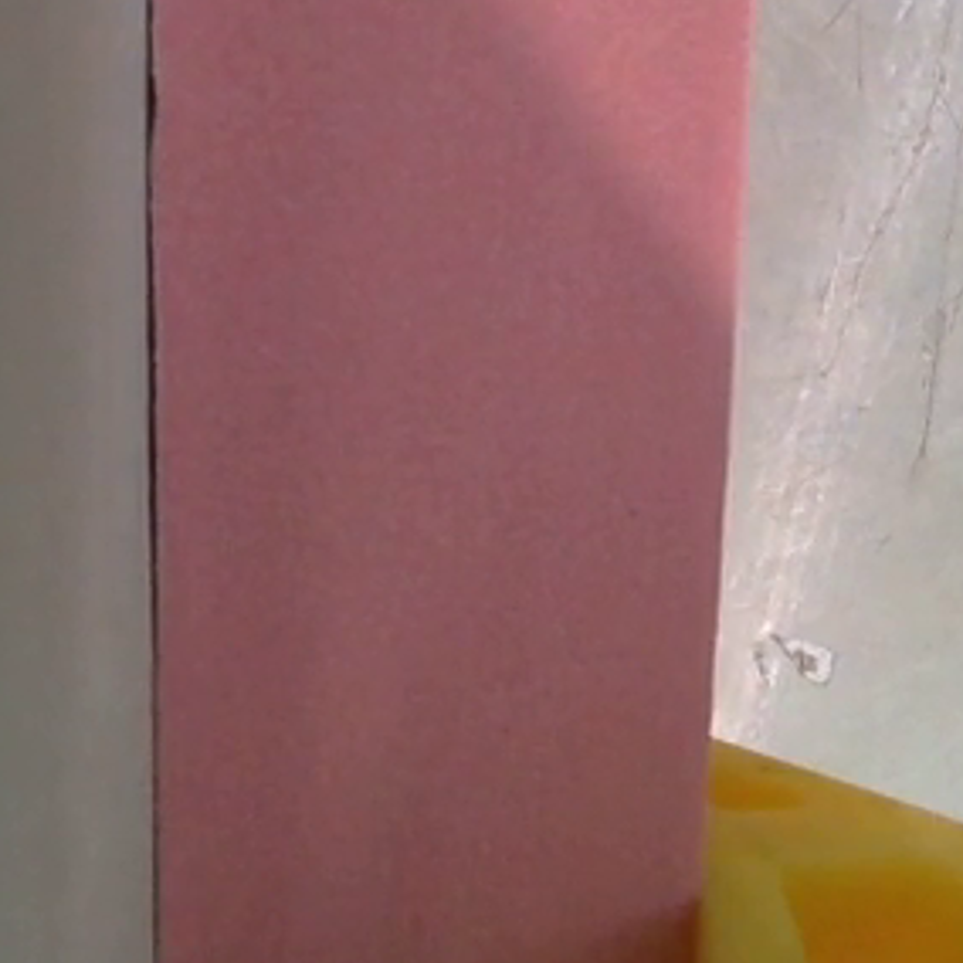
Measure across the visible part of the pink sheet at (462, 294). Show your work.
Actual size ≈ 2.6 cm
Edge pixels: (157, 291), (730, 297)
Size in the image = sqrt((730 - 157)^2 + (297 - 291)^2) = 573 px
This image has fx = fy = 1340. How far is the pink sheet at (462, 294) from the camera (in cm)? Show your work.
Depth = focal length * actual size / size in the image = 1340 * 2.6 / 573 = 6.1 cm
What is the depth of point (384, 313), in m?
0.06
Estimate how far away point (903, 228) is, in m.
0.20
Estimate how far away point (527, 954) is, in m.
0.07
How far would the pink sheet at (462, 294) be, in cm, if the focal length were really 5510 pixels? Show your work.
Depth = focal length * actual size / size in the image = 5510 * 2.6 / 573 = 25.0 cm
